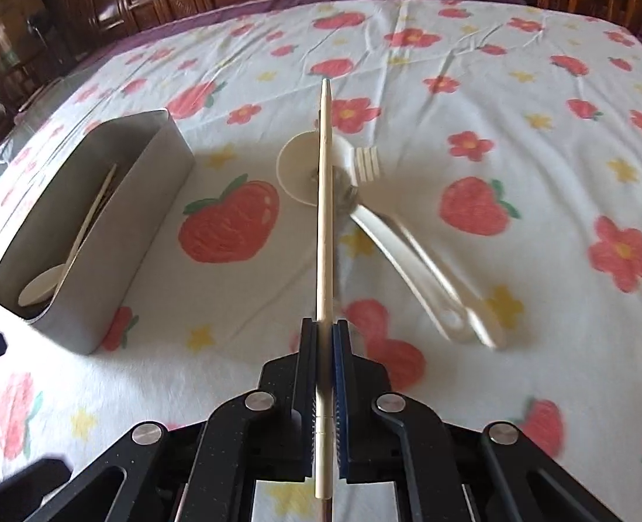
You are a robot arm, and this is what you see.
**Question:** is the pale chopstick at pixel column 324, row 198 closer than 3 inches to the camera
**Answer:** No

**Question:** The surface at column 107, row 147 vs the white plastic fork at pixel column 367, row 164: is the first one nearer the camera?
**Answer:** No

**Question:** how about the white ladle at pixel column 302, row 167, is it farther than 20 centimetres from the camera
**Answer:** Yes

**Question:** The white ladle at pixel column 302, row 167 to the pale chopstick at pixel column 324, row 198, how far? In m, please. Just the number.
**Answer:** 0.093

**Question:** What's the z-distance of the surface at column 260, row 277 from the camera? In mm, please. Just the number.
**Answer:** 219

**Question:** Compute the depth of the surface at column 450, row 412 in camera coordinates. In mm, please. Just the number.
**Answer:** 153

